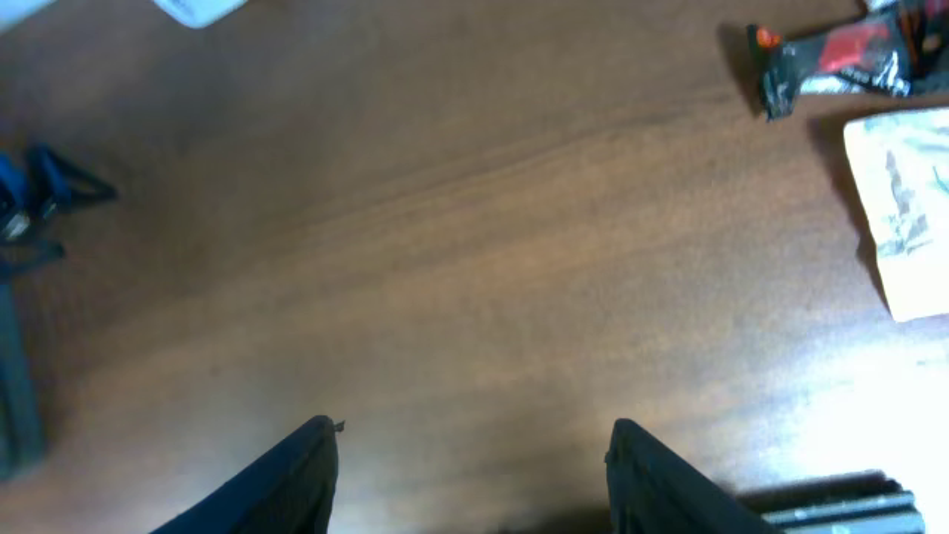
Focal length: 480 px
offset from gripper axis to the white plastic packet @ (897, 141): Right 0.32 metres, then up 0.01 metres
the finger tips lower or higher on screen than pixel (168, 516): Higher
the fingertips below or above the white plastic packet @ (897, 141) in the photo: Below
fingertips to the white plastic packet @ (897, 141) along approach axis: 0.29 metres
